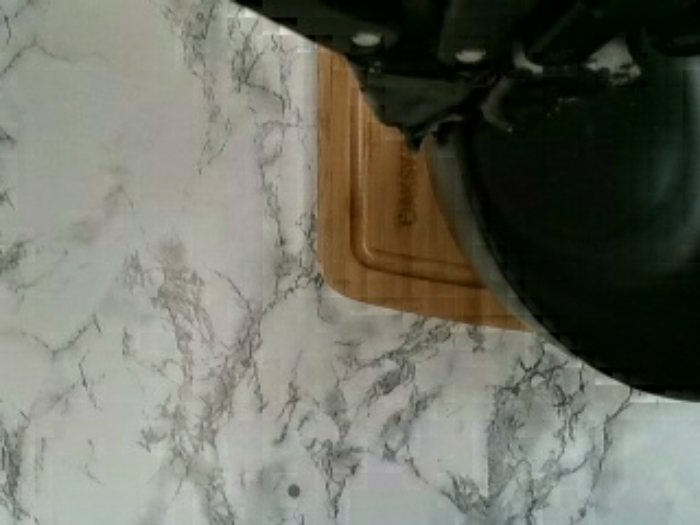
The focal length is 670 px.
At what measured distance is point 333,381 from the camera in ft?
1.040

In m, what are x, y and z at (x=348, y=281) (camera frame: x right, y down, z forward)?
(-0.001, 0.008, 0.295)

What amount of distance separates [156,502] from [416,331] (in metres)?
0.158

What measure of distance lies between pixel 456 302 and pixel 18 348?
23.3 centimetres

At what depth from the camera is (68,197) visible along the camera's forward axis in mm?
348

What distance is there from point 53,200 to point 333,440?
19.1 centimetres

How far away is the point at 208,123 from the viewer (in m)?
0.331

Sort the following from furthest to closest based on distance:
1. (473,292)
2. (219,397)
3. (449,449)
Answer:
(219,397)
(449,449)
(473,292)

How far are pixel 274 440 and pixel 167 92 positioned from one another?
0.592 ft

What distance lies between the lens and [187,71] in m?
0.334

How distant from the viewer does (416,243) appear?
0.953 ft

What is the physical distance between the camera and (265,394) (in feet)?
1.063

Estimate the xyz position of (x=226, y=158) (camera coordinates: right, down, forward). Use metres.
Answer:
(-0.061, -0.051, 0.329)

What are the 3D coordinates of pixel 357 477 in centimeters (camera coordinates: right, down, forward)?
(0.3, 10.0, 31.5)

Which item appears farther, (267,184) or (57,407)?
(57,407)

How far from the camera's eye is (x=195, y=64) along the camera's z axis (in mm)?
333

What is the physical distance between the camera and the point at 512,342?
30.1 centimetres

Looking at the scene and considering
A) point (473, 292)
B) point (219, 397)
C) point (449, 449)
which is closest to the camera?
point (473, 292)

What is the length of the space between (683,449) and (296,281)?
0.589ft

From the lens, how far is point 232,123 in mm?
329

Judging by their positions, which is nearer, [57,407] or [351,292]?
[351,292]

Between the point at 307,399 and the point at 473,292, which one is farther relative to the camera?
the point at 307,399

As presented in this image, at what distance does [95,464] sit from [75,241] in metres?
0.116
